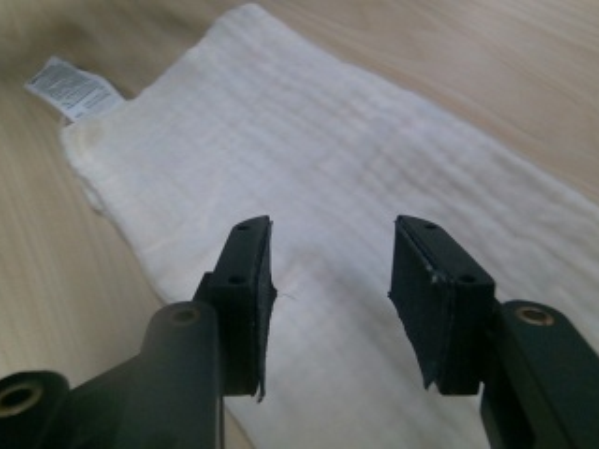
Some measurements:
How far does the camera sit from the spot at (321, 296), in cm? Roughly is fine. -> 15 centimetres
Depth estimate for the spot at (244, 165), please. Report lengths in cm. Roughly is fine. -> 19 centimetres
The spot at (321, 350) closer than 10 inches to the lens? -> yes
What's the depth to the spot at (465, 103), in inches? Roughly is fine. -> 7 inches
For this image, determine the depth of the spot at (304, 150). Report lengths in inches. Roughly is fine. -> 7 inches
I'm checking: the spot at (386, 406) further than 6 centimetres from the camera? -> yes
